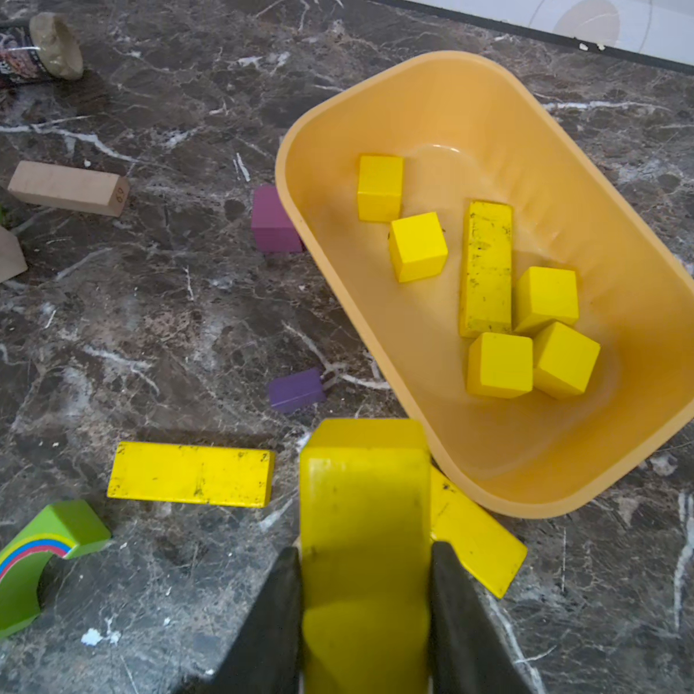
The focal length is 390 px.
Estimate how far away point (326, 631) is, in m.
0.082
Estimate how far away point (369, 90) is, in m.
0.240
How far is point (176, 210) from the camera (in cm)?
28.8
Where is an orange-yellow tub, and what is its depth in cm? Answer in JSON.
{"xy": [531, 451], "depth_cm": 23.7}
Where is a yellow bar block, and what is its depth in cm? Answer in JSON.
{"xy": [157, 471], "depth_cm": 22.4}
